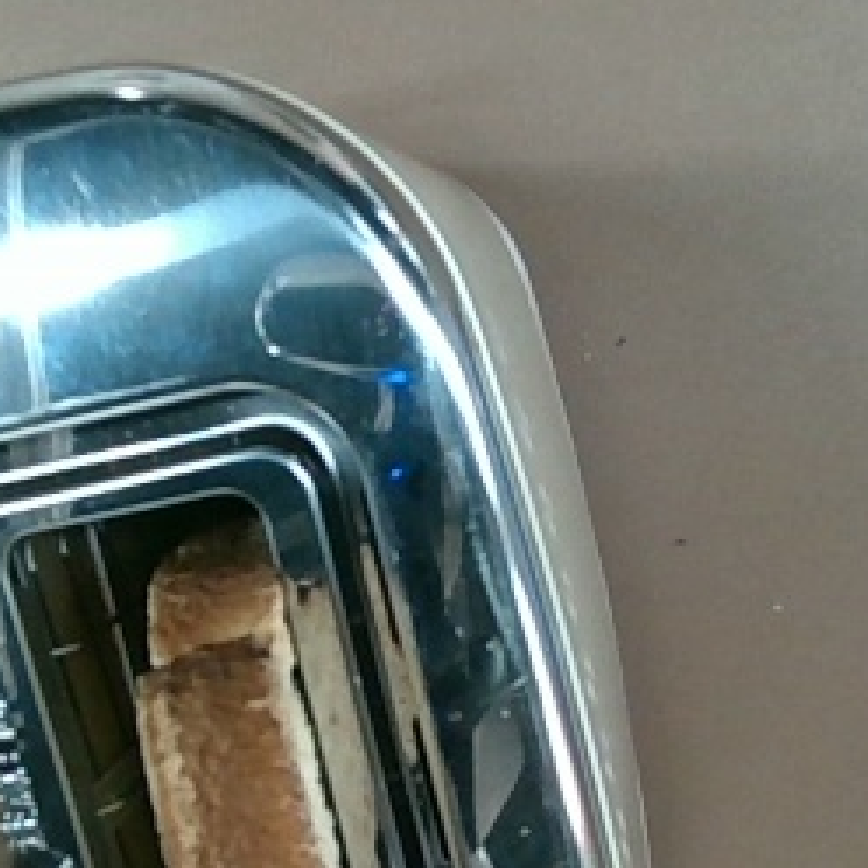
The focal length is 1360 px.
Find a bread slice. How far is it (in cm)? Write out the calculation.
Location: (229, 750)
Opposite edges: (158, 830), (326, 796)
Size in the image = sqrt((326 - 158)^2 + (830 - 796)^2) = 171 px
Actual size: about 1.9 cm
Distance from the camera = focal length * actual size / size in the image = 1360 * 1.9 / 171 = 15.1 cm
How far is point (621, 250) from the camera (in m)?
0.33
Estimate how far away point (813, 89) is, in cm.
31.8
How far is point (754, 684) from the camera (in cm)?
35.5
